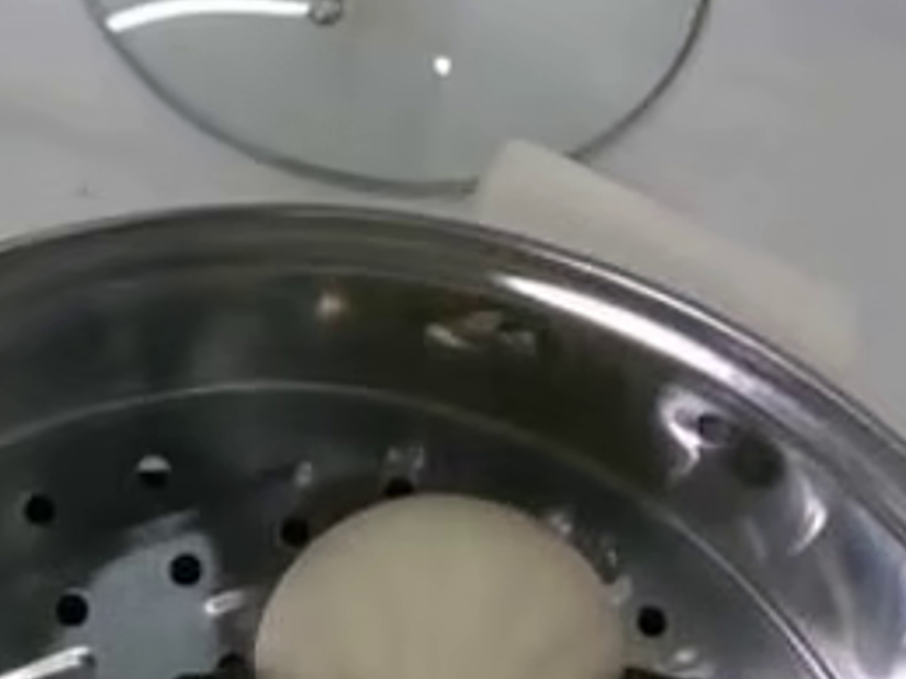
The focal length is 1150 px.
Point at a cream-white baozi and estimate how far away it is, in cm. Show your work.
Location: (421, 631)
Endpoints: (253, 647), (627, 647)
Size in the image = 627 - 253 = 374 px
Physical size ≈ 7.7 cm
Depth = focal length · physical size / size in the image = 1150 · 7.7 / 374 = 23.7 cm
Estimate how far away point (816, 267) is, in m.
0.467
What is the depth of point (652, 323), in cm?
20.2
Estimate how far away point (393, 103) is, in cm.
45.7
